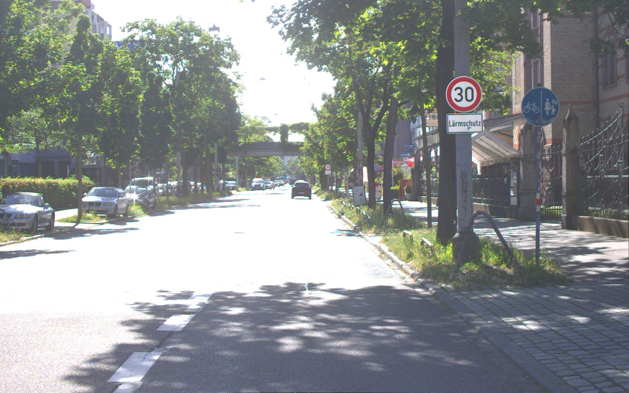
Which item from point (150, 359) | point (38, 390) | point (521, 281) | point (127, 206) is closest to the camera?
point (38, 390)

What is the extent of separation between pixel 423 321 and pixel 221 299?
11.6 ft

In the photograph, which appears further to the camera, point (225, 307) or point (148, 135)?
point (148, 135)

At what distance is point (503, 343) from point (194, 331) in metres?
3.25

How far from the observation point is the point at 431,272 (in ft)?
59.2

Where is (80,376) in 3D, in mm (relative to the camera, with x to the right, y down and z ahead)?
(-1848, 1455, 8944)

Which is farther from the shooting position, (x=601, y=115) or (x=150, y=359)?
(x=601, y=115)

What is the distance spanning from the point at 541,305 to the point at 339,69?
118 ft

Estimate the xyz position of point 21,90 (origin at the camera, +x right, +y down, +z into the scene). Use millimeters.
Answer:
(-9030, -3129, 34792)

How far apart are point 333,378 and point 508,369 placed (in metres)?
1.60

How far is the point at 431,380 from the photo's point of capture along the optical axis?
8717 mm

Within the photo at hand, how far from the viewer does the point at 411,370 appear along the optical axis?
923cm

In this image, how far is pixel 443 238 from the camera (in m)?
22.9

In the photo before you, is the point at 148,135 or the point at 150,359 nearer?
the point at 150,359

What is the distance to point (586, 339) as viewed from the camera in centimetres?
1034

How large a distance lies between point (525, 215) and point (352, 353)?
2614cm

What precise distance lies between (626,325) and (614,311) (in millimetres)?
1218

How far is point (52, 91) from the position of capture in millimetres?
33239

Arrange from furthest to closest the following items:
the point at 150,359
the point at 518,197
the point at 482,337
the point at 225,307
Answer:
the point at 518,197, the point at 225,307, the point at 482,337, the point at 150,359

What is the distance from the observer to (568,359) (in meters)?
9.42

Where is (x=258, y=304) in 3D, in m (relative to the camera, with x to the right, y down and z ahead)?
(-0.68, 1.41, 14.25)

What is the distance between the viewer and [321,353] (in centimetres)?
1005

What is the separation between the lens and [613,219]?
82.8 feet
